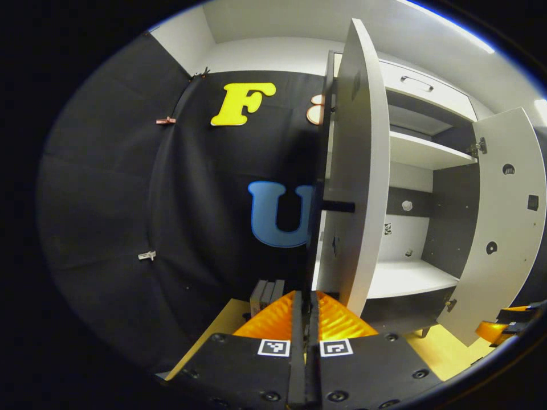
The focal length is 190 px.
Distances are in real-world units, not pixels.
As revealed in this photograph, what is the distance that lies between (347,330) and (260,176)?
17.09 inches

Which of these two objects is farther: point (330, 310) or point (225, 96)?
point (225, 96)

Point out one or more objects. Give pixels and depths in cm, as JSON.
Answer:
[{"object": "thin black door handle", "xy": [339, 206], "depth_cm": 12.4}]

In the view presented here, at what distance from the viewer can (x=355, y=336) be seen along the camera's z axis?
64 millimetres

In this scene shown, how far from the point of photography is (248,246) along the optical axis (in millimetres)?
491

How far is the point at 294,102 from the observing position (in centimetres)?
45.4

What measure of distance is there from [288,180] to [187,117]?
42.6cm

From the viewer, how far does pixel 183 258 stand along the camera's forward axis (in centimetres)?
52.9

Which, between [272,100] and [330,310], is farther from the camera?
[272,100]

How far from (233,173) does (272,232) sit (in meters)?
0.20

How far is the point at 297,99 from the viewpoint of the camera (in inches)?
17.85

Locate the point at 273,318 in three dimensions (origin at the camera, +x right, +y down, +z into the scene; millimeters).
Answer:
(-3, 76, 90)

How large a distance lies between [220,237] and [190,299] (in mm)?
324

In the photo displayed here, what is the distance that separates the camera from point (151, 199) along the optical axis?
1.716ft

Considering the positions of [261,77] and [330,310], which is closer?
[330,310]

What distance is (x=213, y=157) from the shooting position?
0.48 metres

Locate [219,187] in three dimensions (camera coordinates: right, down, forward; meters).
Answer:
(-0.151, -0.054, 0.485)

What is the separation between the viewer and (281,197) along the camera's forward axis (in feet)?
1.52
